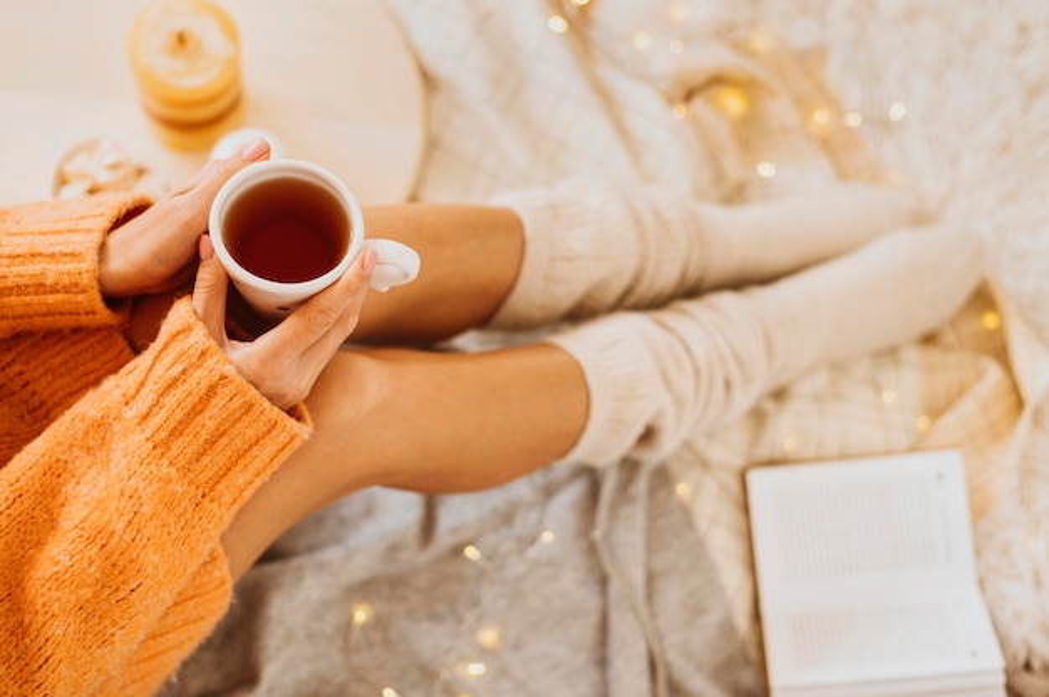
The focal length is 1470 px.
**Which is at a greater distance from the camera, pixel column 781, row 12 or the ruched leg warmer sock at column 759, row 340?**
Pixel column 781, row 12

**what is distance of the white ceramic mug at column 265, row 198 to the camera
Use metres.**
0.858 metres

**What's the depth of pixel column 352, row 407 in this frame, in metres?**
0.970 metres

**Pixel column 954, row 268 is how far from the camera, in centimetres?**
123.5 centimetres

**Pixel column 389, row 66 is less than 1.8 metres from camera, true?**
Yes

